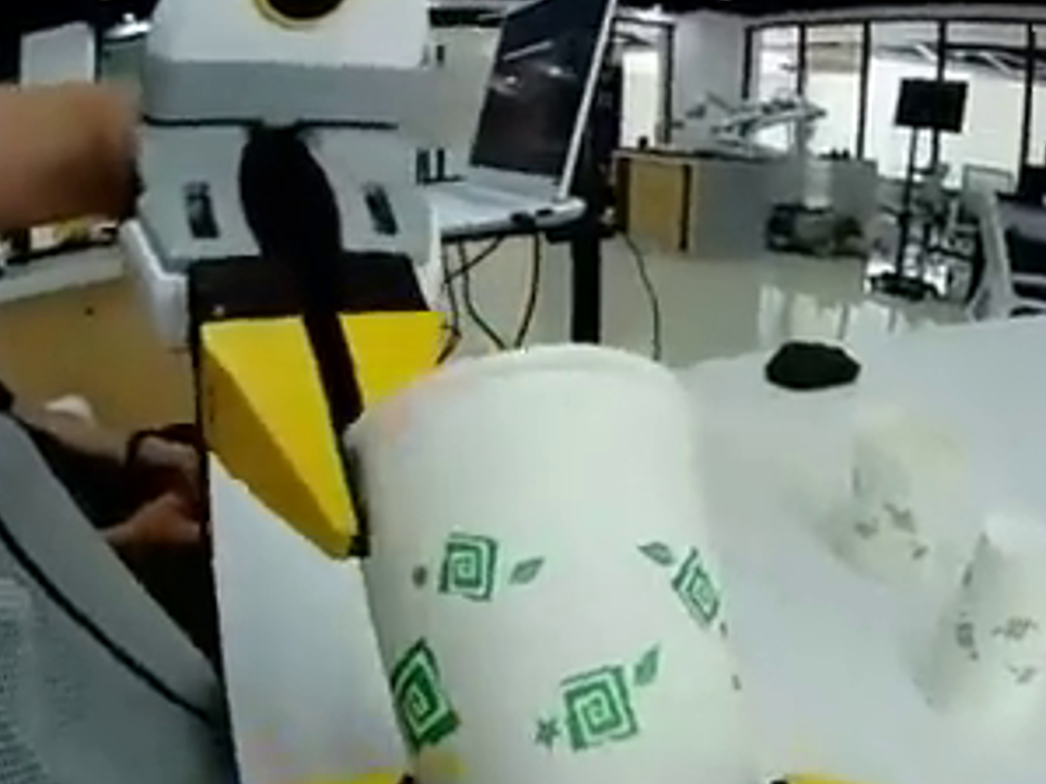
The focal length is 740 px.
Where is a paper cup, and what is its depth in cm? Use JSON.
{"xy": [540, 561], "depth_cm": 10.1}
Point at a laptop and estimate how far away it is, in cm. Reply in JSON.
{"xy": [519, 183], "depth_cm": 74.2}
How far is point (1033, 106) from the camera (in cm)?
445.1
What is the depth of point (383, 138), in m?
0.191
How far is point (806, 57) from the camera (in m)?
5.197
